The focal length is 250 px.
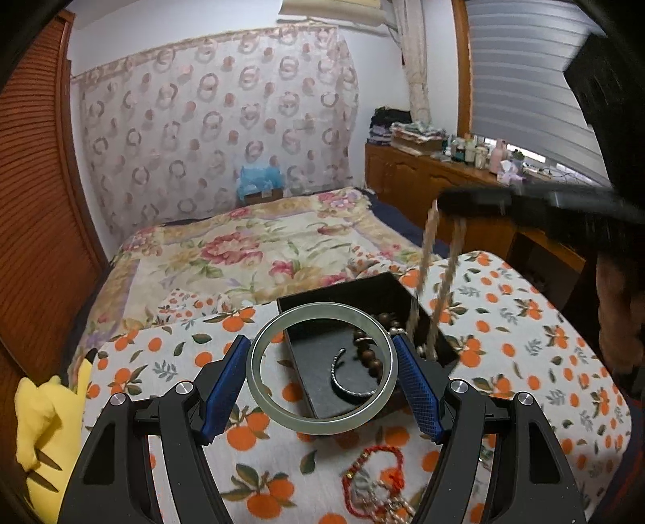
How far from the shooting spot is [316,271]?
0.833 metres

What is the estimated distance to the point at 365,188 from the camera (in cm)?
225.5

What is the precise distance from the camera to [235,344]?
0.349ft

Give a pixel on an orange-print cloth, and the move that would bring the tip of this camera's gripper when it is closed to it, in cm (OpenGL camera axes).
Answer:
(524, 322), offset (28.8, -3.4, -13.1)

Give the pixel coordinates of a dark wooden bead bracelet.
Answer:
(369, 355)

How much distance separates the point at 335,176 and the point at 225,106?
3.651ft

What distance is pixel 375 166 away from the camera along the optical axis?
2042 mm

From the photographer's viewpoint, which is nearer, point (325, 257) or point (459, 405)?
point (459, 405)

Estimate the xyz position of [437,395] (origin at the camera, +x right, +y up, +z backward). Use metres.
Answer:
(0.040, -0.042, -0.072)

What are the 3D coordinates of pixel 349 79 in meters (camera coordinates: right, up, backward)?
(0.233, 1.647, -1.614)

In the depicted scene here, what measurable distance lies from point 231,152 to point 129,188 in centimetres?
90.0

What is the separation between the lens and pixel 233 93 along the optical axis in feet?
4.655

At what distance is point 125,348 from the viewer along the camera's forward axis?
0.790 feet

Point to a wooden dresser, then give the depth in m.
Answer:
[423,177], 1.533 m

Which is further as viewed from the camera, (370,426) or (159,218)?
(159,218)

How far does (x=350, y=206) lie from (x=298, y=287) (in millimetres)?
725

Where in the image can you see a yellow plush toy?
(48,423)

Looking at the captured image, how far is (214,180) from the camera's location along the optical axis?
1.747 metres

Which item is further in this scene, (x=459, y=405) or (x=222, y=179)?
(x=222, y=179)

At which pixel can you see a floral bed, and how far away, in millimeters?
[250,250], 982 millimeters

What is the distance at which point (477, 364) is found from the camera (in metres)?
0.225

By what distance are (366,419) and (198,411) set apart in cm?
6.9

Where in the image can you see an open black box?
(322, 296)
